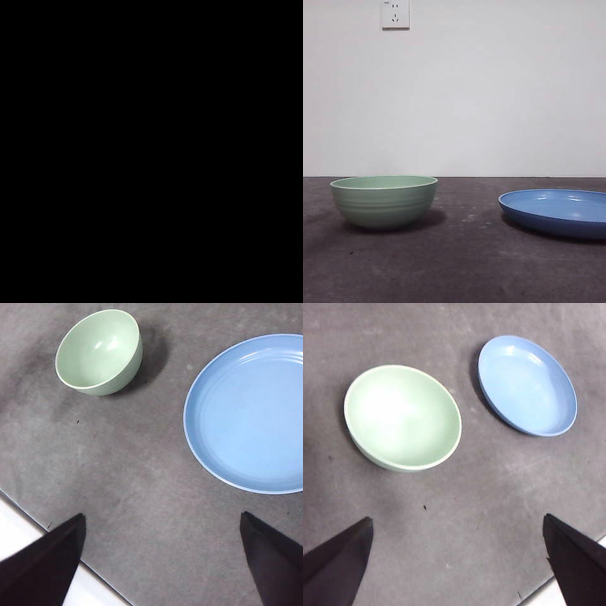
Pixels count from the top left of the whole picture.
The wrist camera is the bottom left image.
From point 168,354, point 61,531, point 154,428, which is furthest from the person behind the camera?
point 168,354

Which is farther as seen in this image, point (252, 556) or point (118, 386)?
point (118, 386)

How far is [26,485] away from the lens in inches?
17.42

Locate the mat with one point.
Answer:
(133, 467)

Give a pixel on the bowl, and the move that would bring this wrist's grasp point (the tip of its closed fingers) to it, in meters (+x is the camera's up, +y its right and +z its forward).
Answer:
(99, 352), offset (0.197, -0.091, 0.346)

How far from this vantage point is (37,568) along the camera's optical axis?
8.5 centimetres

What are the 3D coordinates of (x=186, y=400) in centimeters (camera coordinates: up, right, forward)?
(6.9, 4.4, 36.3)

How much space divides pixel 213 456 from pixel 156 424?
9.8 cm

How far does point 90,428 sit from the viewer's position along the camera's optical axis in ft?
1.430

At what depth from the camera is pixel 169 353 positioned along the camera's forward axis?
0.431 metres

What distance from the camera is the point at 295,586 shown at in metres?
0.079

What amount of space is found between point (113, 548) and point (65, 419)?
0.219m

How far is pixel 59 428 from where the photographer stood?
18.06 inches

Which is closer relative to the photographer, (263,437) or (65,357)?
(263,437)

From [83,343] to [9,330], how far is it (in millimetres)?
246

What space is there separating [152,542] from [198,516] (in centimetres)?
6.3

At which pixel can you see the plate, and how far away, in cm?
(274, 414), 33.9 cm

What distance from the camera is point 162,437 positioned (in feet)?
1.264

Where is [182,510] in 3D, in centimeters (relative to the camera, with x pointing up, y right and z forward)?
(-6.7, 3.7, 34.1)

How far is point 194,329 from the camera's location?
42.9 cm
